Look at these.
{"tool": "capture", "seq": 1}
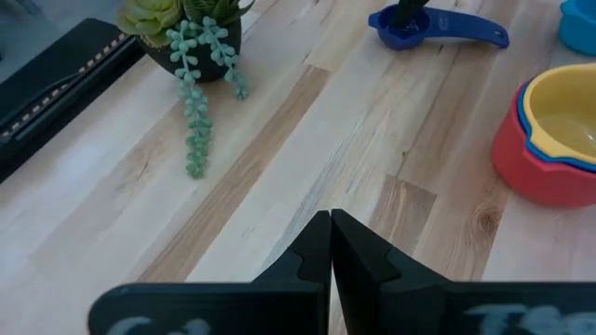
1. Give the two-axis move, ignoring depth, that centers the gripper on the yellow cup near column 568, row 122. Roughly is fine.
Correction is 19cm right and 1cm up.
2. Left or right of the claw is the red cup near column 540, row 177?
Looks like right.
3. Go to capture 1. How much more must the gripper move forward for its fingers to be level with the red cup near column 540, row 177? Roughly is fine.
Roughly 7cm ahead of the tips.
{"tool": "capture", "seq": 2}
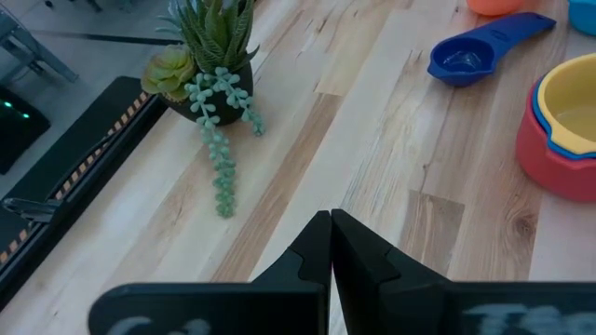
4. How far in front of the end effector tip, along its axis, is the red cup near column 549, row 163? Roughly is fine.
I'd say 7cm.
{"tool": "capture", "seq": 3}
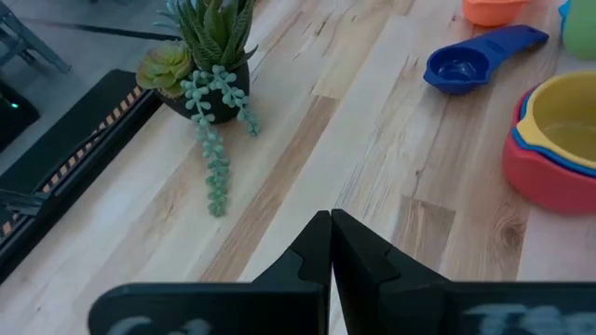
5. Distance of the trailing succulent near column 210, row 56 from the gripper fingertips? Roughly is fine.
Distance is 23cm.
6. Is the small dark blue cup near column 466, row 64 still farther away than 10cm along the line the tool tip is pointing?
Yes
